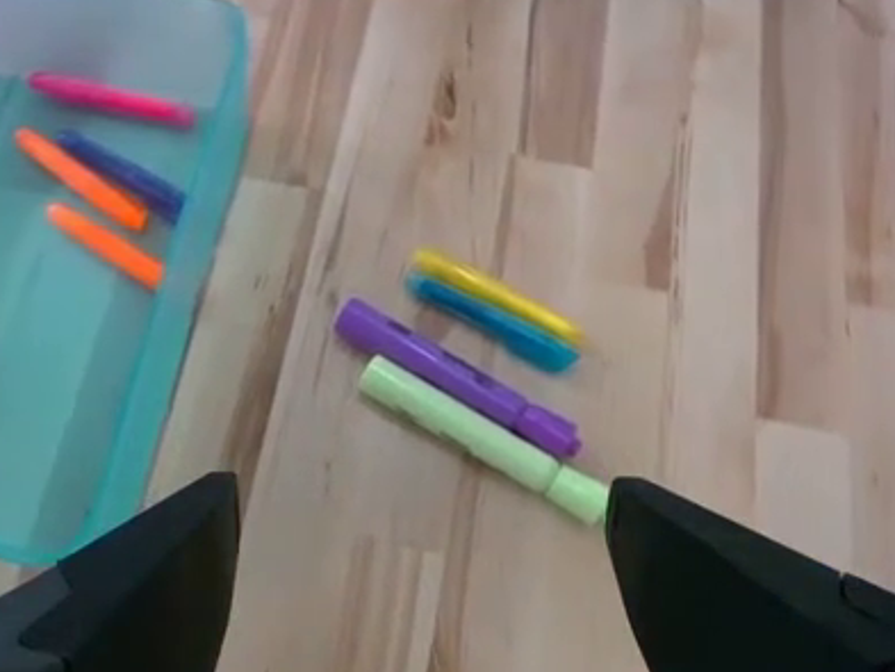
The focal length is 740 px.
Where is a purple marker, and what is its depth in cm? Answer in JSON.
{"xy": [374, 333], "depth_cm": 33.3}
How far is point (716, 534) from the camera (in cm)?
8.6
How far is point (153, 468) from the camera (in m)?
0.323
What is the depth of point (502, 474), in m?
0.327
